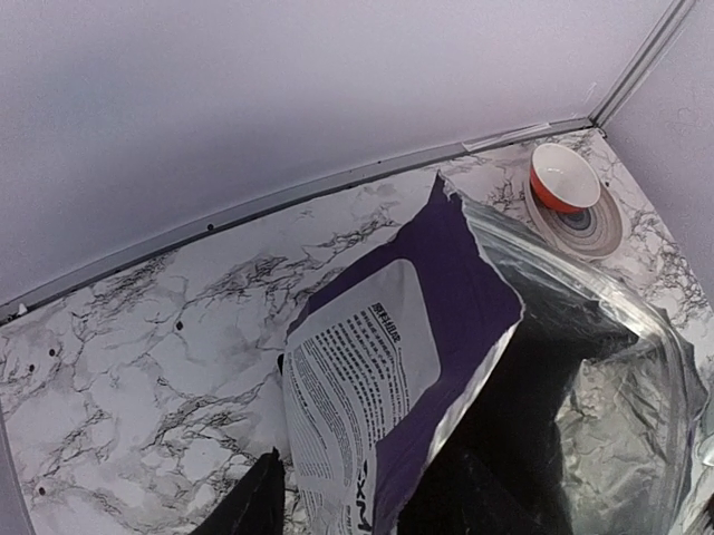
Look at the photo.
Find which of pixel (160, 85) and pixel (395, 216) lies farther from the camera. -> Pixel (395, 216).
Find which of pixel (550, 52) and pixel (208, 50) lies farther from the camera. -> Pixel (550, 52).
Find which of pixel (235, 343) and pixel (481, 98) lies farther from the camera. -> Pixel (481, 98).
